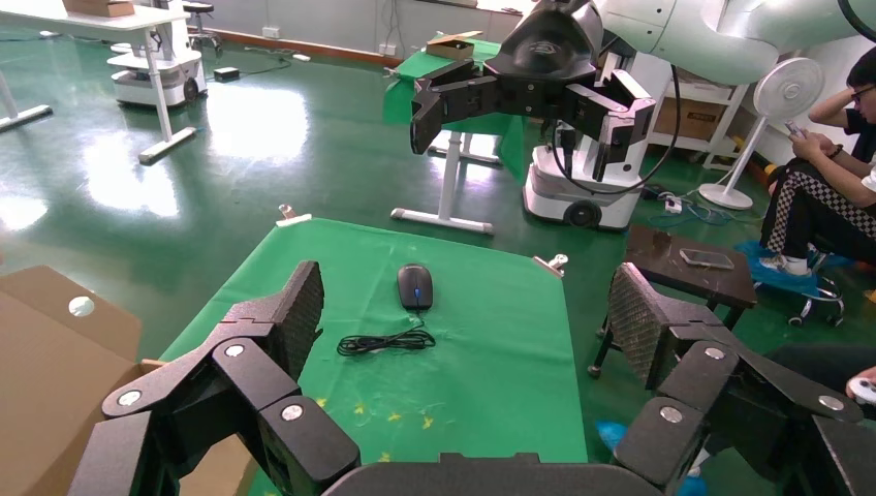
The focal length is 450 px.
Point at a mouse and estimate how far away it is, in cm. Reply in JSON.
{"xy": [414, 278], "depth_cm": 76.0}
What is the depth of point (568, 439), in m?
0.547
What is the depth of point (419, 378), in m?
0.609
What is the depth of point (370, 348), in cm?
64.5
